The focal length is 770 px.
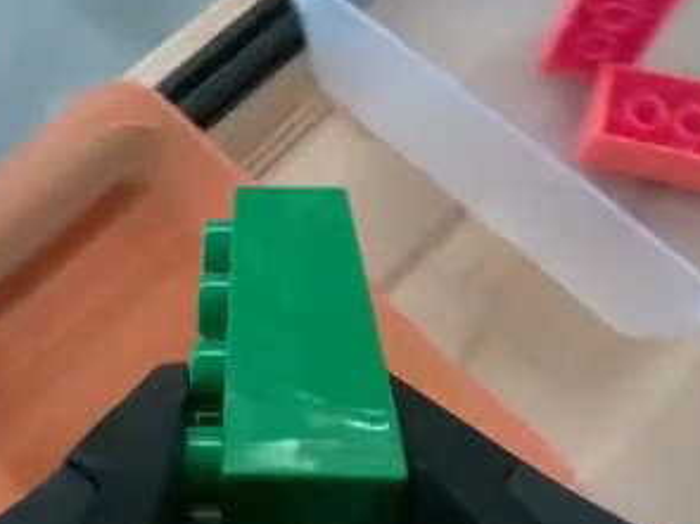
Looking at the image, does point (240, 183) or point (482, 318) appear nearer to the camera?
point (240, 183)

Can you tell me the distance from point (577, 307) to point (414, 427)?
0.205 metres

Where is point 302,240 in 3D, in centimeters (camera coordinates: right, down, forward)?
(-0.7, -0.3, 11.0)

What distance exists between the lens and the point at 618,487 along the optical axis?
0.851ft

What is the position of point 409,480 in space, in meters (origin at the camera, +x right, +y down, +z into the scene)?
(0.006, 0.022, 0.079)

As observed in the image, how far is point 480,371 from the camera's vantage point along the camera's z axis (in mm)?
270

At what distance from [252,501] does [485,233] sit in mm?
223

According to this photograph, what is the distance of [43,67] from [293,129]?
3.176 feet

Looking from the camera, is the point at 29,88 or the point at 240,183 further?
the point at 29,88

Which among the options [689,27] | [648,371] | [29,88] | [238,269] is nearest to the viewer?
[238,269]

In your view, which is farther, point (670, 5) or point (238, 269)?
point (670, 5)

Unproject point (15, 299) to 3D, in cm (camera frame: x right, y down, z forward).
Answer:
(-12.0, 1.4, 26.1)

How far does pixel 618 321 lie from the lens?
273mm

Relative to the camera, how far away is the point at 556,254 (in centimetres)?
27.0

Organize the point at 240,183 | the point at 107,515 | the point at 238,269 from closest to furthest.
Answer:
the point at 107,515 → the point at 238,269 → the point at 240,183

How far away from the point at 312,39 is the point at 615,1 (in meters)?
0.102

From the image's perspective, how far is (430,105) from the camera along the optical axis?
25.5 centimetres

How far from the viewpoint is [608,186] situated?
0.299 metres

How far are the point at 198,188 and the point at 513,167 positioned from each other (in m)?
0.099

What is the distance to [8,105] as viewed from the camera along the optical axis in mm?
1093

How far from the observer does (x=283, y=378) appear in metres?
0.085

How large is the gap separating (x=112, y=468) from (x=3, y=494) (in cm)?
19.8

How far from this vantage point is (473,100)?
0.770 feet
